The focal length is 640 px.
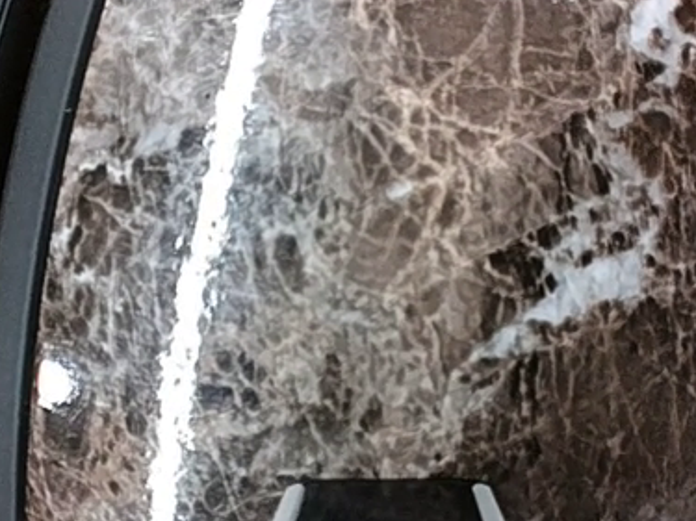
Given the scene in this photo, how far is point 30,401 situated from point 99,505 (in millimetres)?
20

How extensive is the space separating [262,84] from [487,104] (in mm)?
32

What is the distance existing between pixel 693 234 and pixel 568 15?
0.038 metres

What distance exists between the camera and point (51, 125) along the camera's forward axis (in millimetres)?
92

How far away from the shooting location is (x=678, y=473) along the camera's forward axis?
8.7 centimetres

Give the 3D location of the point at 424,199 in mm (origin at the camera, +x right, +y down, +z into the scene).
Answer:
(11, -9, 89)

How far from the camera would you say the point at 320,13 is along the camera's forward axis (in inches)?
3.50

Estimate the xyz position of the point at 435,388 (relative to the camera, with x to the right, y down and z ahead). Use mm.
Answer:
(12, 18, 89)

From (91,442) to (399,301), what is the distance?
54 mm

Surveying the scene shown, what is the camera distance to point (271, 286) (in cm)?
9.0

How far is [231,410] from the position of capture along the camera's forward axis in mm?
91

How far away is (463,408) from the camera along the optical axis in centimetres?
8.9

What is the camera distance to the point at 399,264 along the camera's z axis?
8.9 centimetres

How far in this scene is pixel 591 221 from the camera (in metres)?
0.087

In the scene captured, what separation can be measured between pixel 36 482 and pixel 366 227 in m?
0.069

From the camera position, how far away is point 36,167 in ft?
0.303

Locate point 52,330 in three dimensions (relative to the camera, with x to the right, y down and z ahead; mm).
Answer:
(-47, 10, 93)
